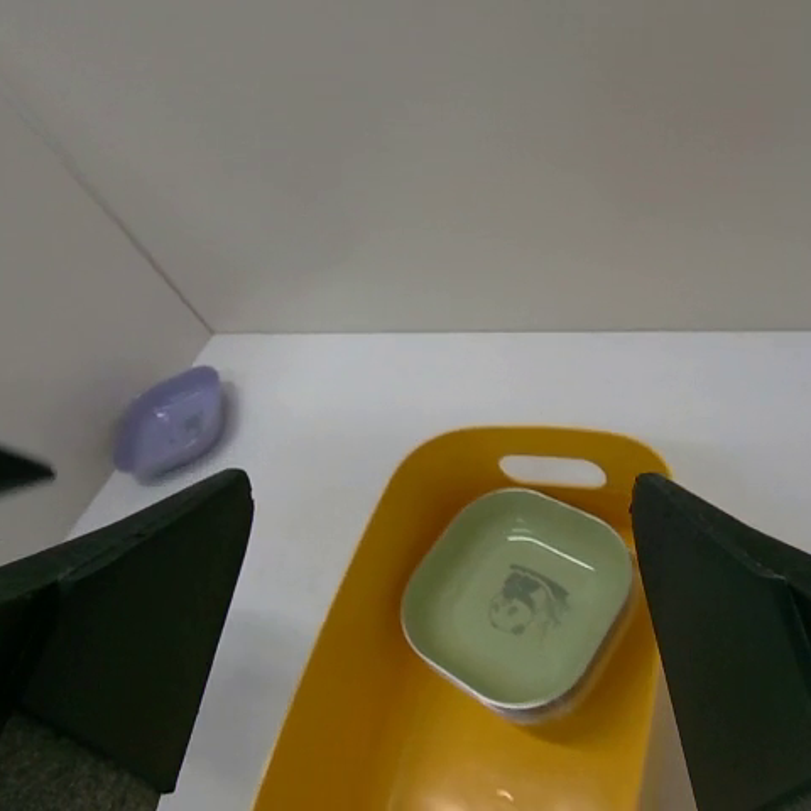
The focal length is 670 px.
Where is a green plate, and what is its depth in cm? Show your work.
Position in the image: (514, 600)
Edge pixels: (460, 687), (573, 507)
Size in the image = √((573 − 460)² + (687 − 507)²) = 213 px
Actual size ≈ 14.5 cm
Depth = focal length × actual size ÷ size in the image = 670 × 14.5 ÷ 213 = 45.6 cm
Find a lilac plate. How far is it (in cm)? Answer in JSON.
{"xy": [173, 423], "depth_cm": 81.6}
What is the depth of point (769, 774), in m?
0.082
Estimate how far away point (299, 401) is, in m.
0.775
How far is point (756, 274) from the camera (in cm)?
55.5
